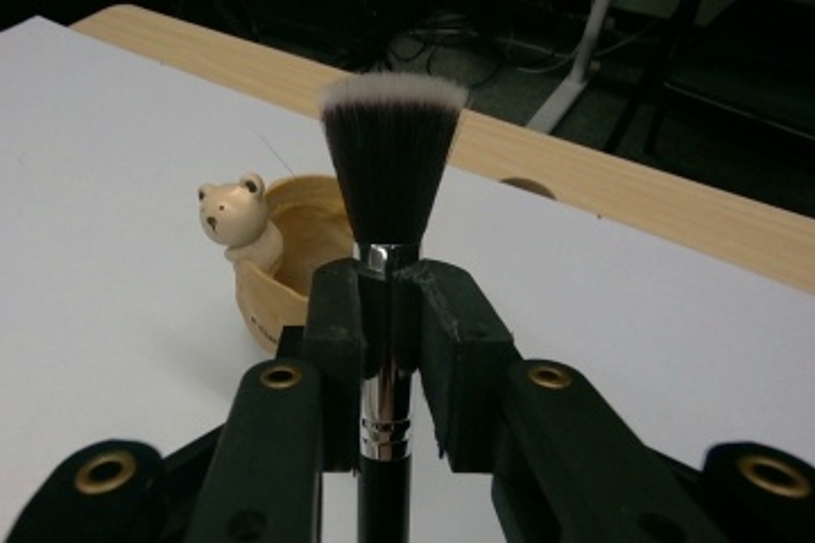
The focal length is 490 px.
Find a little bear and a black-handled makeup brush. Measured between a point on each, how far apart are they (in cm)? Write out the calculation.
Little bear: pixel (241, 229), depth ≈ 18.9 cm
Black-handled makeup brush: pixel (374, 96), depth ≈ 7.1 cm
Offset across the image ≈ 4.5 cm
Depth offset = 18.9 - 7.1 = 11.8 cm
Total distance = √(offset across the image² + depth offset²) = √(4.5² + 11.8²) = 12.6 cm
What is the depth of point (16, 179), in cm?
36.3
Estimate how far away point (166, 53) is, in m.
0.515
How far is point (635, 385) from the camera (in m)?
0.236
